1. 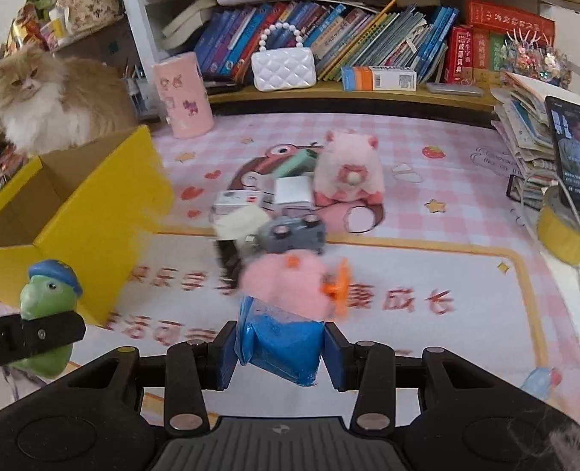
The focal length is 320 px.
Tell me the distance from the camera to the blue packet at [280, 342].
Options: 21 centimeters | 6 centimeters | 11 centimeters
11 centimeters

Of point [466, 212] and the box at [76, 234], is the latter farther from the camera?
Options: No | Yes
No

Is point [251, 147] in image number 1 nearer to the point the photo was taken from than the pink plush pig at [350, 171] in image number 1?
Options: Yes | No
No

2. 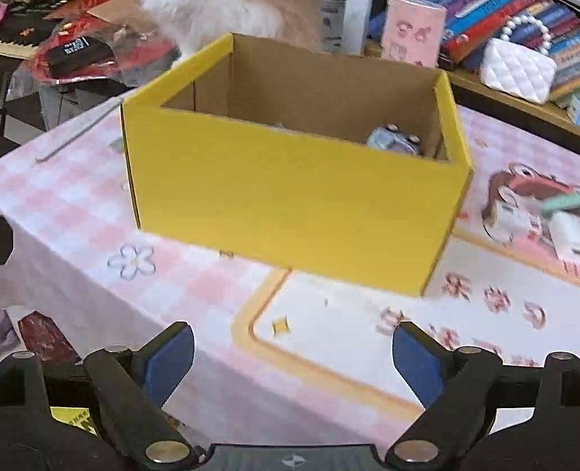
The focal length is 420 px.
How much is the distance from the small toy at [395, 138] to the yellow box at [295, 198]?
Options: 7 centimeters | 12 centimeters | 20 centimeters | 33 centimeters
20 centimeters

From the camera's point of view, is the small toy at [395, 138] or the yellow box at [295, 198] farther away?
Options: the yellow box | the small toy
the small toy

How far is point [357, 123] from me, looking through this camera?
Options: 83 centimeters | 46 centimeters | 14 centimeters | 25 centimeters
46 centimeters

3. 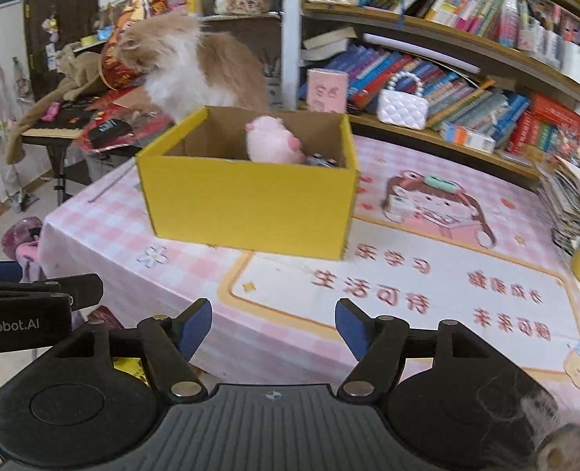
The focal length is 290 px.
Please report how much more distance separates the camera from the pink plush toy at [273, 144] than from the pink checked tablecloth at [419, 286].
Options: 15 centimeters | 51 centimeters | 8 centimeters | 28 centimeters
8 centimeters

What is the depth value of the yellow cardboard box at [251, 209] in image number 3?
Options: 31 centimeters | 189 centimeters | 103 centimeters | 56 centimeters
31 centimeters

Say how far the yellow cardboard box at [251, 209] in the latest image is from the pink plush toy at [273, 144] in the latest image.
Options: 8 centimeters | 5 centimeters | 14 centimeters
14 centimeters

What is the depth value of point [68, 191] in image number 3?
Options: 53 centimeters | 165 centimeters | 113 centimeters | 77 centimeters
113 centimeters

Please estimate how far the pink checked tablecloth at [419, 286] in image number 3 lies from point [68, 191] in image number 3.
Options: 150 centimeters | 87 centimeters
150 centimeters

